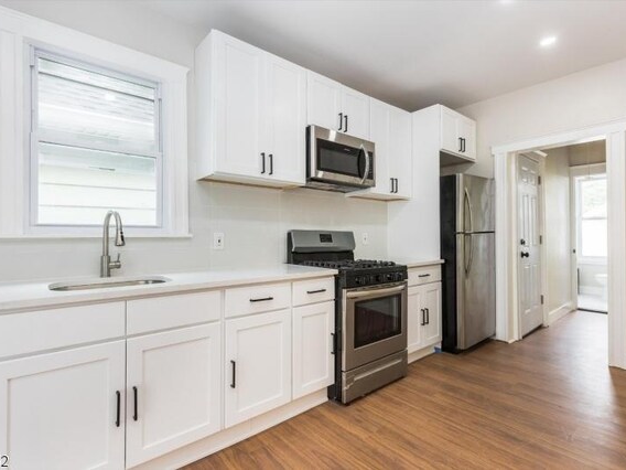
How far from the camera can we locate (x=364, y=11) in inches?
89.0

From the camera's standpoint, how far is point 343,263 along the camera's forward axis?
2754 mm

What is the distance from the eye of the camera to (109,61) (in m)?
1.99

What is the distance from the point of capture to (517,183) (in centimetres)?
378

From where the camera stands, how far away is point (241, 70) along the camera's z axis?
2234 millimetres

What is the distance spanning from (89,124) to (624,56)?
13.9 ft

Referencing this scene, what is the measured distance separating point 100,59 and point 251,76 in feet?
2.96

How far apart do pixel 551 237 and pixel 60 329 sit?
17.6 ft

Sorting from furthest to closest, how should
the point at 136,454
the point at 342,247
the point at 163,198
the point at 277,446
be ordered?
the point at 342,247
the point at 163,198
the point at 277,446
the point at 136,454

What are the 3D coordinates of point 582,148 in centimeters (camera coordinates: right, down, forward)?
(399, -128, 514)

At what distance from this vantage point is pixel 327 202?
3.21 m

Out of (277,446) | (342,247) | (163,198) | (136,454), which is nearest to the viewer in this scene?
(136,454)

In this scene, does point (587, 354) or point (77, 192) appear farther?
point (587, 354)

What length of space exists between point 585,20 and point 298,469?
11.2 ft

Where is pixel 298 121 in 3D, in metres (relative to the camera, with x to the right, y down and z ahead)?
(-0.11, -0.85, 2.55)

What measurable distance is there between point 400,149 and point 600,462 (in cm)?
275

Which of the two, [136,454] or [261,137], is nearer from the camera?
[136,454]

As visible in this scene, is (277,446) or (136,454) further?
(277,446)

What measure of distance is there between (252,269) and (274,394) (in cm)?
83

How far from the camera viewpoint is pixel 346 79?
3.29m

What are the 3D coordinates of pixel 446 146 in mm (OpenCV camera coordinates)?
(1367, -908, 3497)

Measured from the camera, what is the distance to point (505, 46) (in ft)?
9.02

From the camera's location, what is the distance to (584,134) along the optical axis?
3.19m
